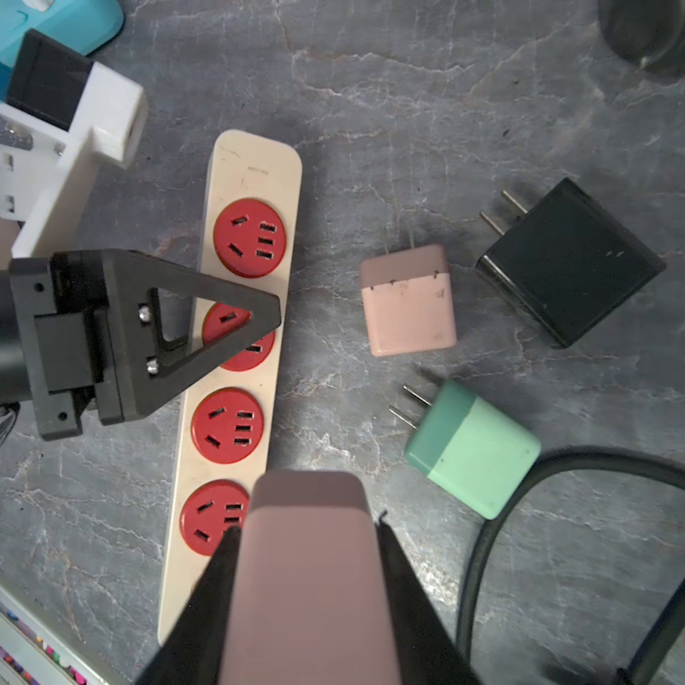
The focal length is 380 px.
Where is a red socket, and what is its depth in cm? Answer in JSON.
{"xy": [248, 234], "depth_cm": 18.8}
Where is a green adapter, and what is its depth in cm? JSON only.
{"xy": [472, 450], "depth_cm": 16.9}
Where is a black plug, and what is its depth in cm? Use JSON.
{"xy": [568, 262], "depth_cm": 16.0}
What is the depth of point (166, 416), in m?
0.256
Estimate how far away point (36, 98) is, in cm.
14.9
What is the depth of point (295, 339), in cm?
22.7
